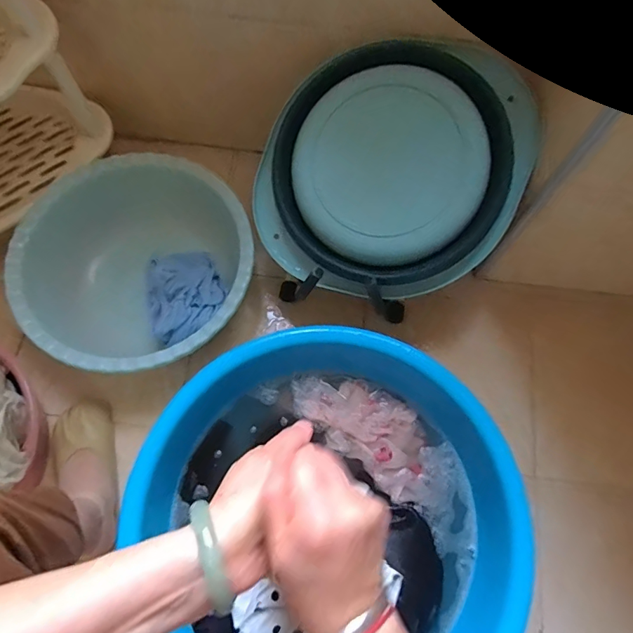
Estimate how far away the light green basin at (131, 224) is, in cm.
76.8
